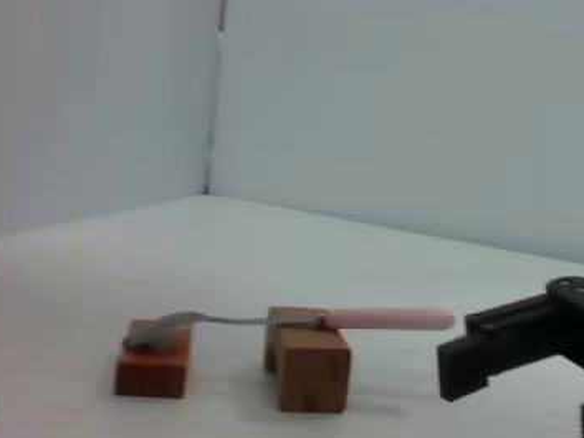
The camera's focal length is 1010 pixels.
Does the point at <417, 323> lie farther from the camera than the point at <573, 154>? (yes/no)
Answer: no
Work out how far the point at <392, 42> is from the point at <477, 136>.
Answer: approx. 0.11 m
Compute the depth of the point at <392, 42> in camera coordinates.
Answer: approx. 0.87 m
